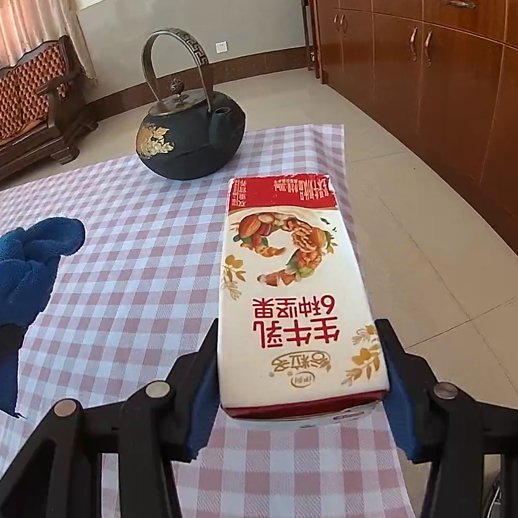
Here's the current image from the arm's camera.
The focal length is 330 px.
Ignore everything else; how wide is the milk carton located at (296,296) in millimetres? Answer in a sentence.
=> It measures about 48 millimetres.
